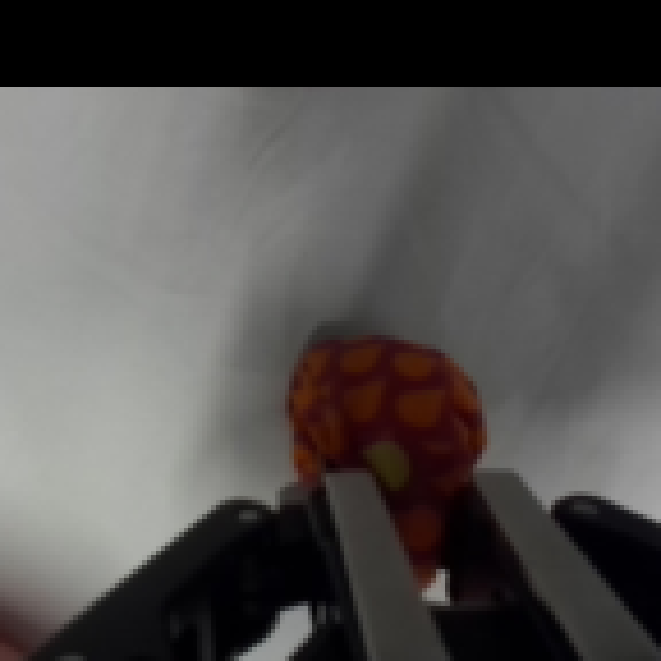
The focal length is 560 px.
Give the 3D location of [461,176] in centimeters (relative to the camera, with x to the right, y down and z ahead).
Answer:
(3.5, -4.2, 16.1)

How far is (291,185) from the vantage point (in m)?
0.158

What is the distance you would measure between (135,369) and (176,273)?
3.2 centimetres

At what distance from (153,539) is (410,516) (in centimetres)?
9.8

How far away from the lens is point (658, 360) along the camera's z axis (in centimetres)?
17.5

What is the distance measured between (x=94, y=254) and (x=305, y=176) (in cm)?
6.4

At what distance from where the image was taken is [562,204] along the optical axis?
165mm

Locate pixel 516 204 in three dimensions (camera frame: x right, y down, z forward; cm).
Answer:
(5.0, -3.4, 16.4)

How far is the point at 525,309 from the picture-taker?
0.169 meters

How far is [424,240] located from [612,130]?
0.055m

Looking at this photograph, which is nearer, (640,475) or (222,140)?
(222,140)

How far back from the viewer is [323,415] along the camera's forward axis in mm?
131

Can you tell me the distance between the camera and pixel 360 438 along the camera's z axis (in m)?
0.125

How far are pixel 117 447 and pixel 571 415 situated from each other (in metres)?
0.140

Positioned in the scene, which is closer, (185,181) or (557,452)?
(185,181)

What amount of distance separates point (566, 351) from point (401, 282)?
5.3cm

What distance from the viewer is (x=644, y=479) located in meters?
0.181

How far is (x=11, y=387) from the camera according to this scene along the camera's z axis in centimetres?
16.1

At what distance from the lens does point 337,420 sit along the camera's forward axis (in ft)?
0.419

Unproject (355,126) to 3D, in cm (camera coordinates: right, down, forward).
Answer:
(0.6, -5.5, 15.7)
